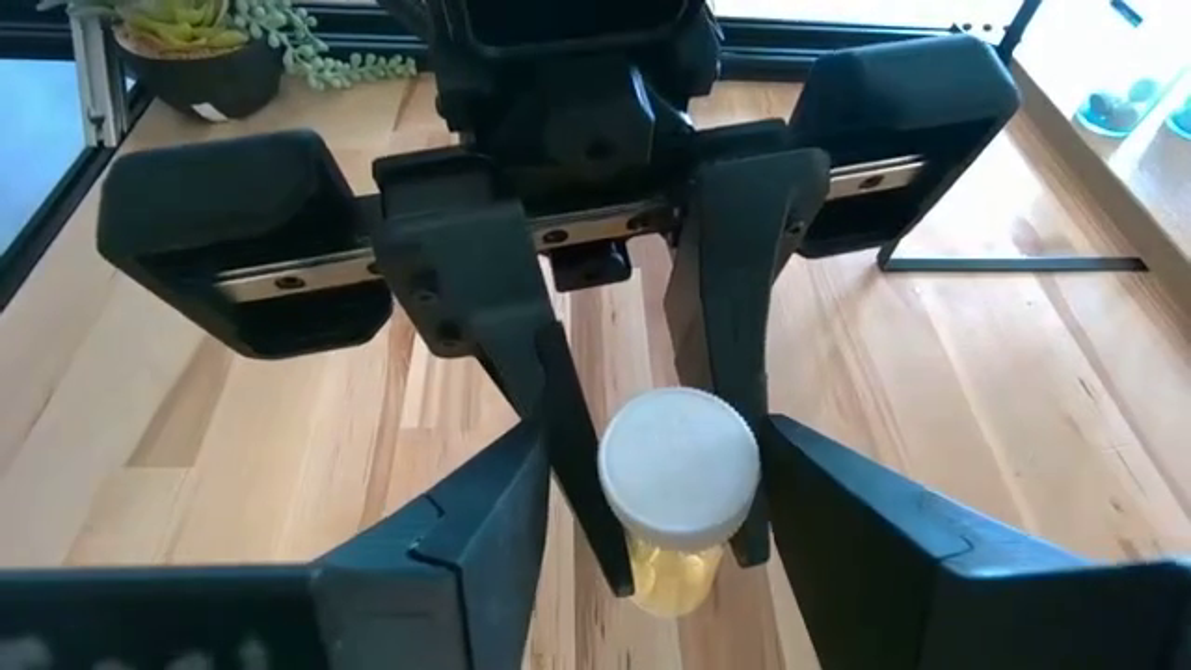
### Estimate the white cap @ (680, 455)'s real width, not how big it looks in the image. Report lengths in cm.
about 2.6 centimeters

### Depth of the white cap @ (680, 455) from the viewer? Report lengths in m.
about 0.099 meters

